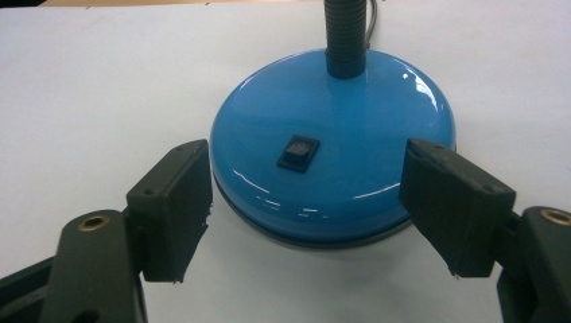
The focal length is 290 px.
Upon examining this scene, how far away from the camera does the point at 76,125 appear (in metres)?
0.238

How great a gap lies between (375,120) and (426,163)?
0.240ft

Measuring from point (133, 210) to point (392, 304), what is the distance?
0.108 m

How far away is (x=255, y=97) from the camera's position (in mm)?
184

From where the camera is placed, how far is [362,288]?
12.8cm

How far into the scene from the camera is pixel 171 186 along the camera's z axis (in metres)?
0.073

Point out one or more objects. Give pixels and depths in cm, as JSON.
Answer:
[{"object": "black rocker switch", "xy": [299, 152], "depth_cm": 14.6}]

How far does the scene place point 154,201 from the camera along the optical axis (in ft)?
0.224

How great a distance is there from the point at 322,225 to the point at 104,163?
16.2cm

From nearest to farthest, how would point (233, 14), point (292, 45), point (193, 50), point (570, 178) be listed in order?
1. point (570, 178)
2. point (292, 45)
3. point (193, 50)
4. point (233, 14)

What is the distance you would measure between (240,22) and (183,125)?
155mm

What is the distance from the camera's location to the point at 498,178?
0.150 meters

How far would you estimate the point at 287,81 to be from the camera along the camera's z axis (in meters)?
0.189

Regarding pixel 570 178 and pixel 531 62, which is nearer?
pixel 570 178

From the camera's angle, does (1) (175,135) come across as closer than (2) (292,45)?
Yes

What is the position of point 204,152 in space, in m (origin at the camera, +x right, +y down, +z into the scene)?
(-0.026, -0.003, 0.095)

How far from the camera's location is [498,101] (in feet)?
0.600

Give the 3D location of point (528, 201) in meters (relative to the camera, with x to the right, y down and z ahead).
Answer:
(0.118, 0.019, 0.140)
